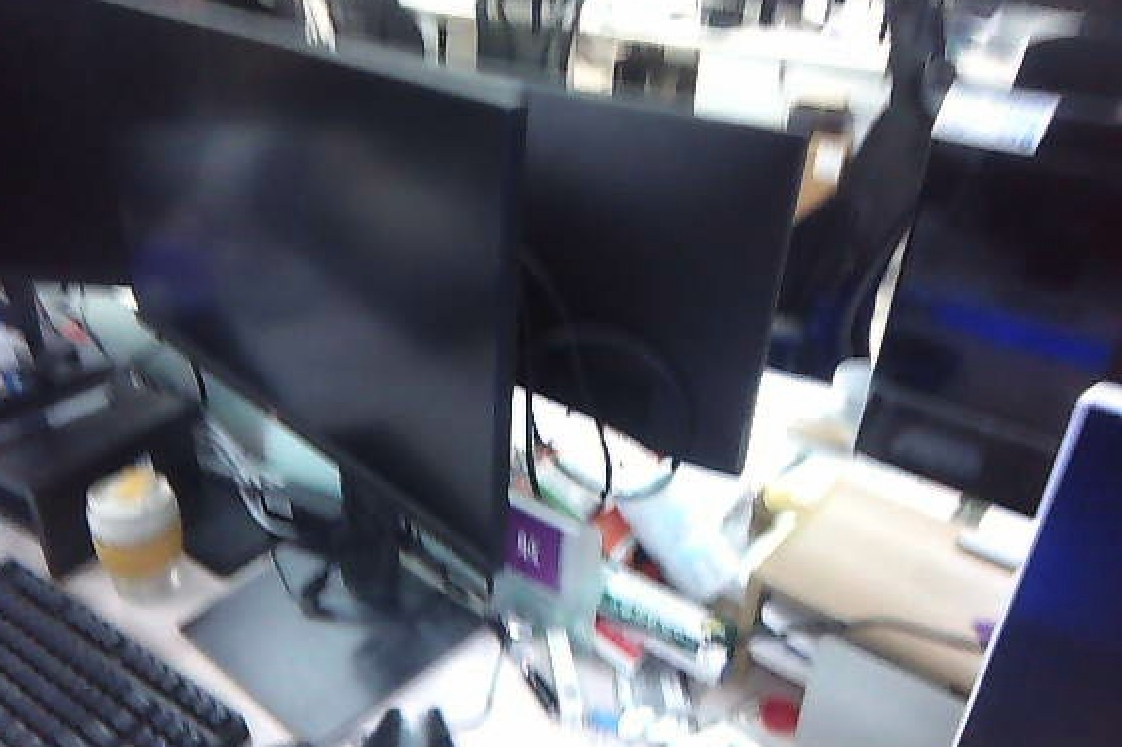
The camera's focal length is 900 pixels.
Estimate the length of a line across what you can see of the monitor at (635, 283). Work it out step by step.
Real span ≈ 30.3 cm
Opposite edges: (608, 423), (669, 112)
Apparent span = √((669 - 608)² + (423 - 112)²) = 317 px
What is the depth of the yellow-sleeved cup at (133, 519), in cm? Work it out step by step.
Real span ≈ 13.6 cm
Opposite edges: (123, 471), (151, 597)
Apparent span = √((151 - 123)² + (597 - 471)²) = 129 px
Distance from the camera = focal length × real span / apparent span = 900 × 13.6 / 129 = 94.9 cm
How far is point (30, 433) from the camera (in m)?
1.002
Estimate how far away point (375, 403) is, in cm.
67.2
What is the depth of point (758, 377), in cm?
78.7
